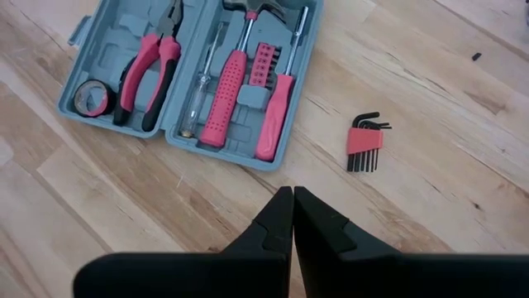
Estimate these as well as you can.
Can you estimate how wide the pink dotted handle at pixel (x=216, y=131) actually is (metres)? 0.021 metres.
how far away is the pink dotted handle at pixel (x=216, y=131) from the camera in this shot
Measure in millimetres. 269 millimetres.
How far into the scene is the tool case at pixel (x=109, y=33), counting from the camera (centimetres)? 31.7 centimetres.
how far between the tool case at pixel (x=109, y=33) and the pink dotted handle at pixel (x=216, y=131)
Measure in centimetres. 18.8 centimetres.
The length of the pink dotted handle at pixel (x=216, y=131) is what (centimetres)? 10.7 centimetres.
